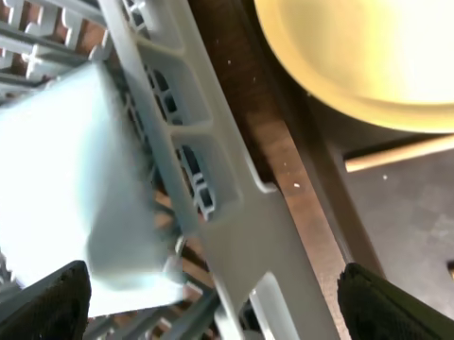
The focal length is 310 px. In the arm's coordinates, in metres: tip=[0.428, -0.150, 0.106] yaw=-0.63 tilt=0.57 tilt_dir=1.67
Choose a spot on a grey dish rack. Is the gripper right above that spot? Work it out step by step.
Grey dish rack: pixel (245, 231)
Going straight down, the gripper lands at: (232, 260)
Error right in the image: about -0.002 m
Error up in the image: about 0.006 m
Image right, in the arm's axes = (cos(yaw), sin(yaw)) = (cos(-0.63), sin(-0.63)) = (0.808, -0.589)
Image up, in the arm's axes = (-sin(yaw), cos(yaw)) = (0.589, 0.808)
Move = error right * image right + error up * image up = -0.002 * (0.808, -0.589) + 0.006 * (0.589, 0.808) = (0.002, 0.006) m
Goal = tip + move = (0.428, -0.150) + (0.002, 0.006) = (0.430, -0.144) m
Distance to move = sqrt(0.002^2 + 0.006^2) = 0.006 m
Lined up (within 0.02 m)? 0.006 < 0.02, so yes
